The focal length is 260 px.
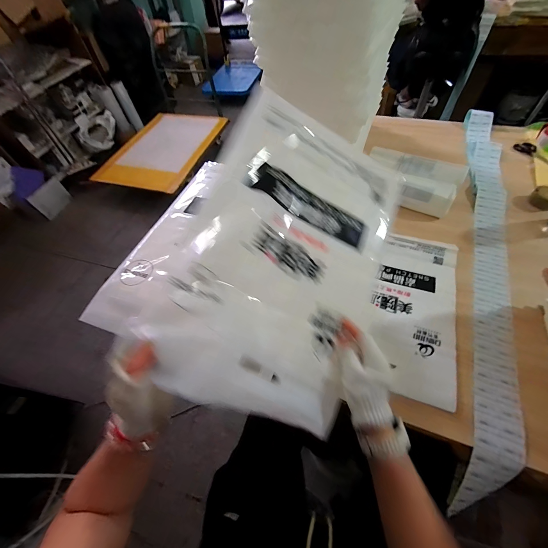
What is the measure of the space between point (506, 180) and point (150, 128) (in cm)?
254.2

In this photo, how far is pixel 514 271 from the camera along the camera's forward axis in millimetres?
808

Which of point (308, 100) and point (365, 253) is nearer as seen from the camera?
point (365, 253)

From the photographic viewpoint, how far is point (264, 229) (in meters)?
0.35

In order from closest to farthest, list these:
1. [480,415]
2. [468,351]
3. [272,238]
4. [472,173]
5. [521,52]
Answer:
[272,238] < [480,415] < [468,351] < [472,173] < [521,52]

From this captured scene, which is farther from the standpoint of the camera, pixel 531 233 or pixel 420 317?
pixel 531 233

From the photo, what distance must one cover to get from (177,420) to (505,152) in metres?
1.74

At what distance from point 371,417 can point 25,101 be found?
2.84m

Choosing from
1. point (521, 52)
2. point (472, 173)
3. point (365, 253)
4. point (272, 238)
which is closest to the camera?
point (272, 238)

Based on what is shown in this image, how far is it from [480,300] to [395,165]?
502 mm

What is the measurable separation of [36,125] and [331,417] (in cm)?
286.0

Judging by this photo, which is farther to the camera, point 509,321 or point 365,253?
point 509,321

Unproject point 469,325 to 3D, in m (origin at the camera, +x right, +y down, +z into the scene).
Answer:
(0.446, 0.117, 0.586)

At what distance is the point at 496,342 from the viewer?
57.6 cm

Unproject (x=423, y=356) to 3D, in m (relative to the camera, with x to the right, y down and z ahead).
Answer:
(0.326, 0.179, 0.559)

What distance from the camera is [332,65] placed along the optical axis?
0.63 meters

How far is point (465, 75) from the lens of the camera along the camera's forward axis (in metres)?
1.77

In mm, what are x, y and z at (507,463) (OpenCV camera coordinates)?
(417, 337, 458)

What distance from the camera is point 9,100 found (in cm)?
178.4

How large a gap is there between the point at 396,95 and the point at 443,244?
2.10m

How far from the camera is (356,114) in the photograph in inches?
27.45

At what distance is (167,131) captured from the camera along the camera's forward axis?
218.1cm

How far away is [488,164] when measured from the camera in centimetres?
87.2
